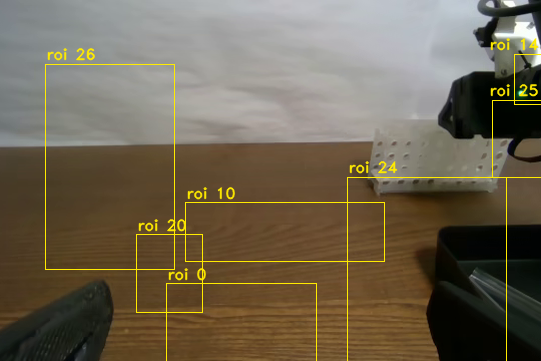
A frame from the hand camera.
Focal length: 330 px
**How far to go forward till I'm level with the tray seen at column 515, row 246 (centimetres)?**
21.3 cm

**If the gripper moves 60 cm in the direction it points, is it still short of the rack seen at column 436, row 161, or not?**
no

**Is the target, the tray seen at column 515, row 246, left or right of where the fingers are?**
right

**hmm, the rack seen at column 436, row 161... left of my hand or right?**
right

